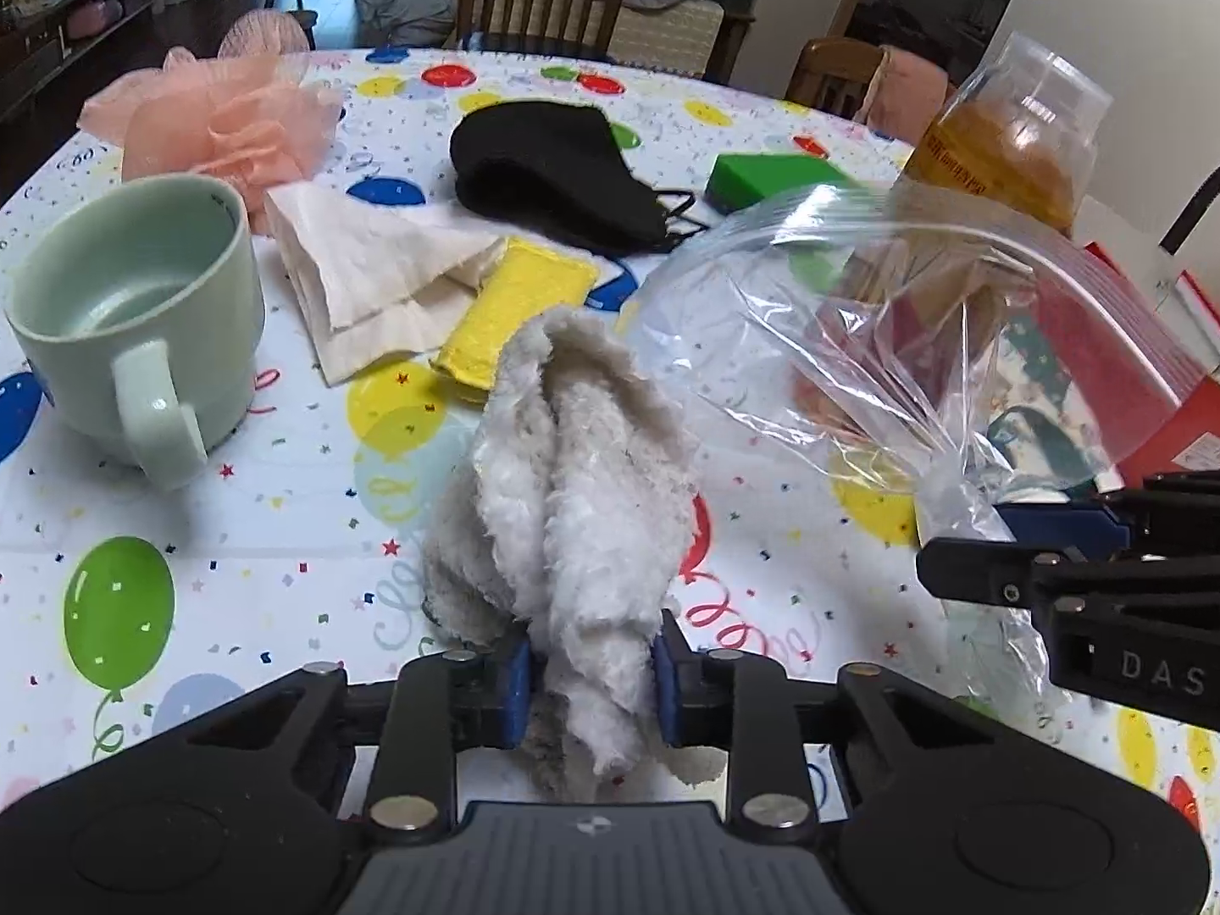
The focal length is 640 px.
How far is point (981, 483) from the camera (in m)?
0.17
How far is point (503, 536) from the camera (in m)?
0.13
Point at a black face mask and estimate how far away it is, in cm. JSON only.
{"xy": [543, 167], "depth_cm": 28.3}
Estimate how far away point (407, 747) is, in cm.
7.3
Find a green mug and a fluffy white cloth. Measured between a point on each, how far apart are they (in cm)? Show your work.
Green mug: at (185, 328), depth ≈ 14.5 cm
Fluffy white cloth: at (562, 526), depth ≈ 13.0 cm
Difference across the image ≈ 11.6 cm
Depth difference = 14.5 − 13.0 = 1.5 cm
Straight-line distance = √(difference across the image² + depth difference²) = √(11.6² + 1.5²) = 11.7 cm
